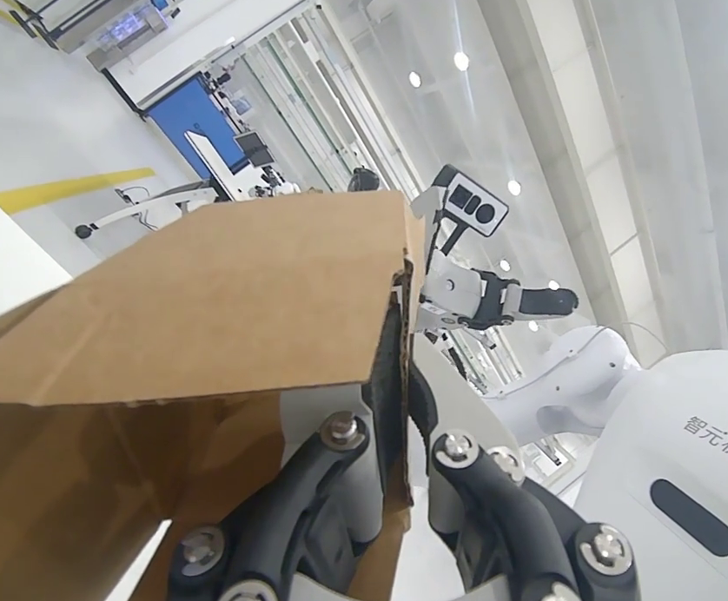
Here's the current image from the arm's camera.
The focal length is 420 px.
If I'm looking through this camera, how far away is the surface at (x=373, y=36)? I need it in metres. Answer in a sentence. The distance from the camera to the surface at (x=373, y=36) is 5.908 metres.
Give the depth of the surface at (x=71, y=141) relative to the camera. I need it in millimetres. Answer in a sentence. The distance between the lens and the surface at (x=71, y=141) is 3056 millimetres.
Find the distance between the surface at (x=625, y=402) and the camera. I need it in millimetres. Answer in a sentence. Along the camera's viewing axis, the surface at (x=625, y=402) is 368 millimetres out.
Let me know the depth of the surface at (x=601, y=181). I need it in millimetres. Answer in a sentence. From the viewpoint of this photo, the surface at (x=601, y=181) is 4323 millimetres away.
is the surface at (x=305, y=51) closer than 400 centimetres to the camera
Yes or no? no
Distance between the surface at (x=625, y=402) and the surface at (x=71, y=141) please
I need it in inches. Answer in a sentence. The actual distance between the surface at (x=625, y=402) and the surface at (x=71, y=141) is close to 146.1 inches.
